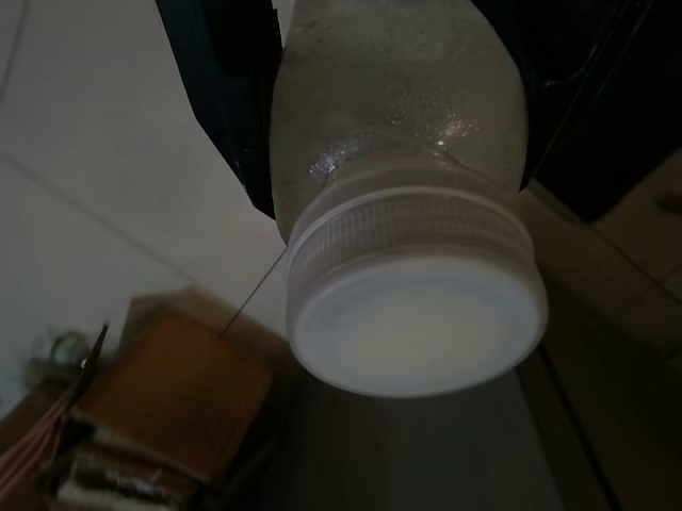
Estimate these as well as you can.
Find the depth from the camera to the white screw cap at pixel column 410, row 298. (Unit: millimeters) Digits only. 60
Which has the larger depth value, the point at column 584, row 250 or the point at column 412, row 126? point at column 584, row 250
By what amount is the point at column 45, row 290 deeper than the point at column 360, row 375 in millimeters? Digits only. 839
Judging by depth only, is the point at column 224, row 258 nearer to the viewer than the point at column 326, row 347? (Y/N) N
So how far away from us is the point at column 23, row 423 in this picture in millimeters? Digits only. 840
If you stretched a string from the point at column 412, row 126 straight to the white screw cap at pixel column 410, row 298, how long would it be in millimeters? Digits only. 29
